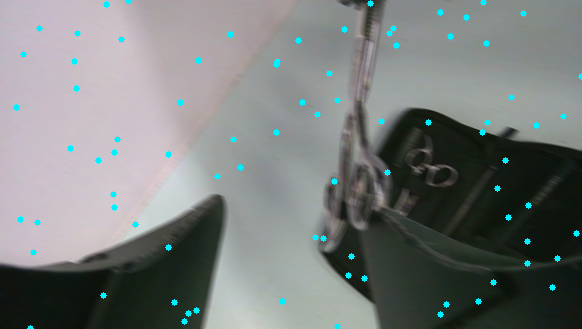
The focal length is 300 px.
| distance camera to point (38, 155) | 55.4 cm |
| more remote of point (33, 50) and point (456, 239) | point (33, 50) |
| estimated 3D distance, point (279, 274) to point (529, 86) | 37.0 cm |
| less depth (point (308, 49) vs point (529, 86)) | point (529, 86) |
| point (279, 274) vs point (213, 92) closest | point (279, 274) |
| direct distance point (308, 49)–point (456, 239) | 41.6 cm |
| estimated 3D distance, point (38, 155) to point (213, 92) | 35.3 cm |
